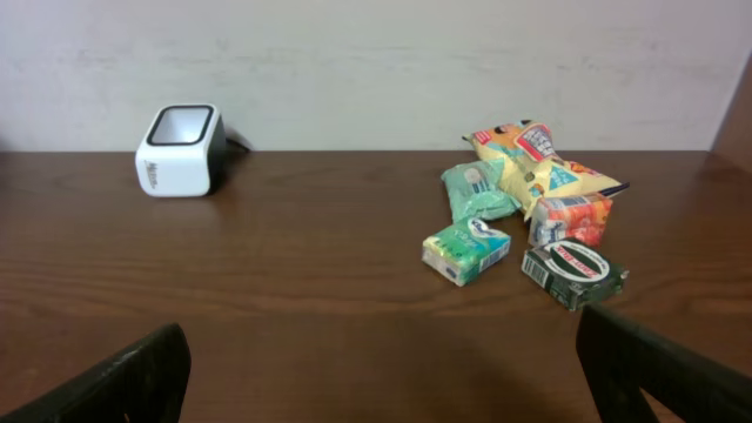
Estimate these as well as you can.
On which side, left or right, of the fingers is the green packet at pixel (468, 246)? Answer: Right.
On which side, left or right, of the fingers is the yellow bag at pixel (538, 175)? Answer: Right.
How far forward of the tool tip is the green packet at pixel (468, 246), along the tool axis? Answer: Approx. 23.5 cm.
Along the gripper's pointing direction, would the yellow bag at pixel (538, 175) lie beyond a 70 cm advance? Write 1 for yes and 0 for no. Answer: 0
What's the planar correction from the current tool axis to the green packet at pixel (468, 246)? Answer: Right 8.6 cm; down 10.5 cm.
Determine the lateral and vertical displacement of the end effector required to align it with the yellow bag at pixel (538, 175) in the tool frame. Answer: Right 18.6 cm; down 7.3 cm.
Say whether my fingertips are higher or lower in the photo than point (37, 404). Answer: Higher.
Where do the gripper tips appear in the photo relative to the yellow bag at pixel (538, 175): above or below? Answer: Below.
